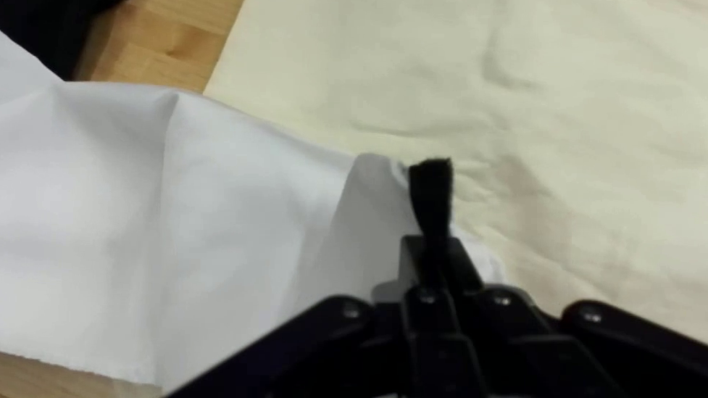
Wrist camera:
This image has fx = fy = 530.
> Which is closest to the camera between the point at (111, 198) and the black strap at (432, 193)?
the black strap at (432, 193)
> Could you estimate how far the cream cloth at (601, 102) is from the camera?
33.0 cm
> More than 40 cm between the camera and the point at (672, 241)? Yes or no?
no
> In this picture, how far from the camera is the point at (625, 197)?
30.6 cm
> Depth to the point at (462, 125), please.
32.3 cm
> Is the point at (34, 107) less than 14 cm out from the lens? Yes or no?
no
